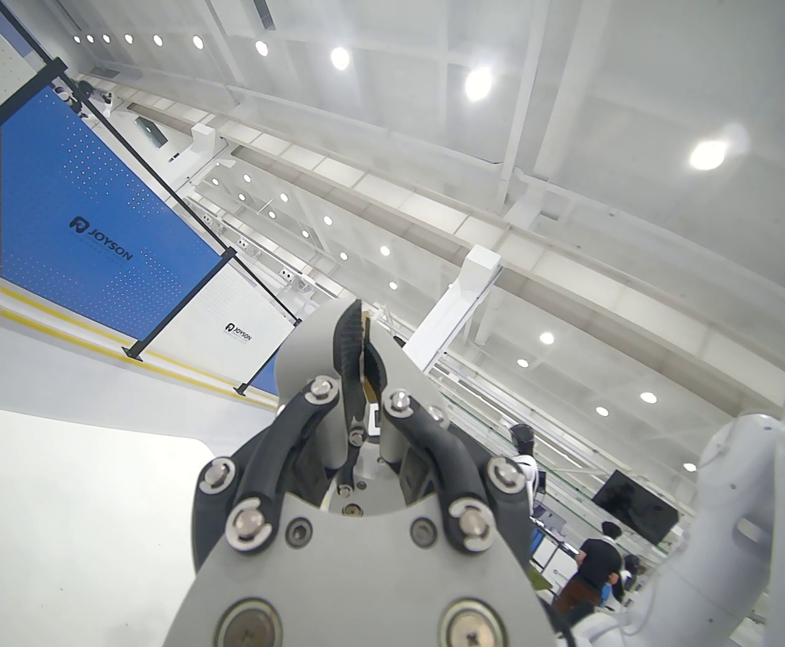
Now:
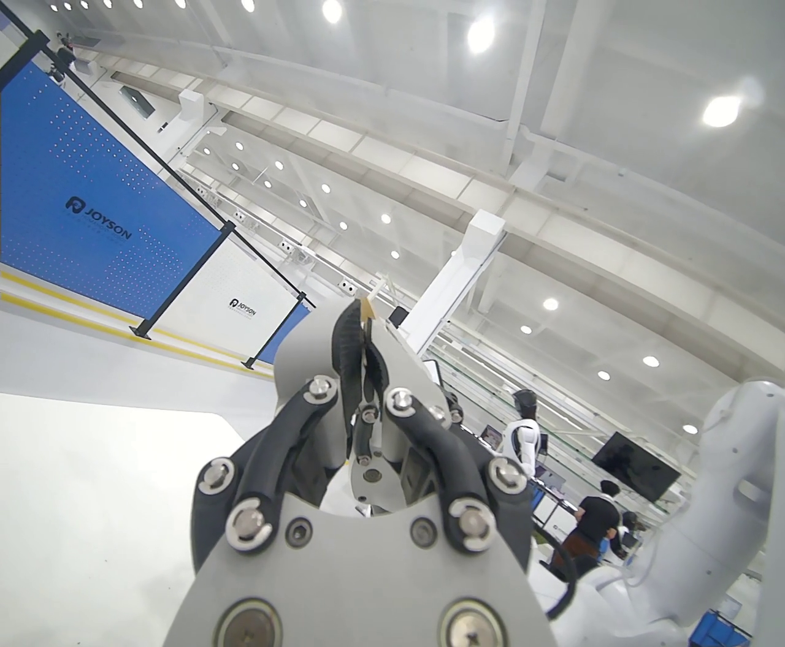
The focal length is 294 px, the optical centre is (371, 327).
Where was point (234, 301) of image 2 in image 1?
[230, 326]
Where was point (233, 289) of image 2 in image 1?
[230, 313]
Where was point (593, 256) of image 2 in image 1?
[587, 291]
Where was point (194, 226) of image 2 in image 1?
[196, 250]
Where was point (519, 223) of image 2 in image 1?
[514, 258]
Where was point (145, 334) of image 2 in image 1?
[137, 356]
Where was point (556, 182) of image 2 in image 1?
[549, 221]
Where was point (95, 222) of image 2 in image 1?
[97, 242]
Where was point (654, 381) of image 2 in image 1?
[653, 417]
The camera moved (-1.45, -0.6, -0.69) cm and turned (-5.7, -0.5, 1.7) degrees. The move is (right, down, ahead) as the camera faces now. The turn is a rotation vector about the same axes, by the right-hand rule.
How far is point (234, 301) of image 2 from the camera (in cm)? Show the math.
In image 1: (230, 326)
Lens distortion: small
With the camera's turn undone = (230, 326) rotated by (5.7, 0.5, -1.7) degrees = (232, 301)
Disparity in x = 232 − 234 = -2 px, too small to triangulate
Depth by eye ≈ 278.5 cm
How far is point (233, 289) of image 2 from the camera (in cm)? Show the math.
In image 1: (230, 313)
Lens distortion: small
With the camera's turn undone = (230, 313) rotated by (5.7, 0.5, -1.7) degrees = (231, 288)
Disparity in x = 231 − 233 = -2 px, too small to triangulate
Depth by eye ≈ 269.0 cm
